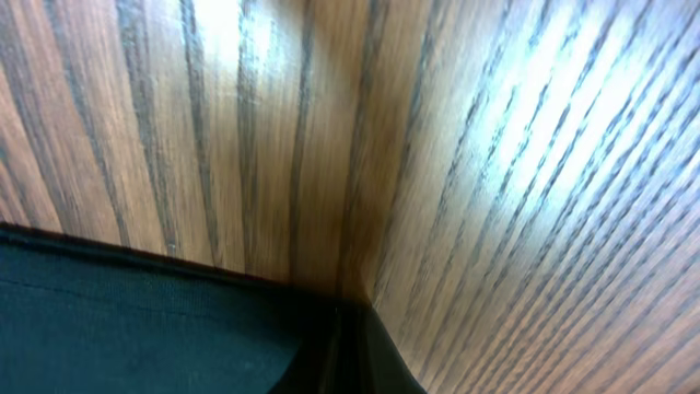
- the spot at pixel column 247, row 354 camera distance (centimeters): 10.5
- the spot at pixel column 247, row 354 to the spot at pixel column 620, row 316 dist (centimeters): 10.3
- more distant of the spot at pixel column 57, row 367 / the spot at pixel column 551, row 261: spot at pixel column 57, row 367
- the spot at pixel column 83, row 178 depth (from camera) (centimeters): 7.5
- depth at the black cloth at pixel column 132, row 317 (centimeters): 9.8
- depth reading for the spot at pixel column 620, row 316 (centimeters): 9.1
- camera range to the spot at pixel column 662, row 26 (centimeters): 5.6
- the spot at pixel column 318, row 92 depth (from camera) (centimeters): 6.4
